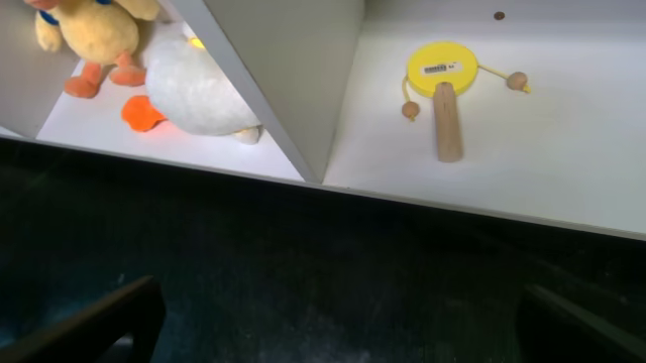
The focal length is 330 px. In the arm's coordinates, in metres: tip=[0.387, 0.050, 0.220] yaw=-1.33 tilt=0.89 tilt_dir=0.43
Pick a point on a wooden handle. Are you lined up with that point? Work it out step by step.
Wooden handle: at (445, 100)
Spot straight below the gripper: (375, 306)
Error right in the image ~ 0.062 m
Error up in the image ~ 0.137 m
Image right, in the arm's axes = (cos(yaw), sin(yaw)) = (cos(-1.33), sin(-1.33)) = (0.238, -0.971)
Image up, in the arm's axes = (-sin(yaw), cos(yaw)) = (0.971, 0.238)
Move = error right * image right + error up * image up = 0.062 * (0.238, -0.971) + 0.137 * (0.971, 0.238) = (0.148, -0.028) m
New position = tip + move = (0.387, 0.050) + (0.148, -0.028) = (0.535, 0.022) m
Distance to move = sqrt(0.148**2 + (-0.028)**2) = 0.151 m
Lined up (within 0.02 m)? 0.151 >= 0.02, so no
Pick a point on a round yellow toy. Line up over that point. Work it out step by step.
Round yellow toy: at (442, 64)
Spot straight below the gripper: (375, 306)
Error right in the image ~ 0.064 m
Error up in the image ~ 0.173 m
Image right, in the arm's axes = (cos(yaw), sin(yaw)) = (cos(-1.33), sin(-1.33)) = (0.238, -0.971)
Image up, in the arm's axes = (-sin(yaw), cos(yaw)) = (0.971, 0.238)
Move = error right * image right + error up * image up = 0.064 * (0.238, -0.971) + 0.173 * (0.971, 0.238) = (0.183, -0.021) m
New position = tip + move = (0.387, 0.050) + (0.183, -0.021) = (0.570, 0.029) m
Distance to move = sqrt(0.183**2 + (-0.021)**2) = 0.184 m
Lined up before moving (within 0.02 m)? 0.184 >= 0.02, so no
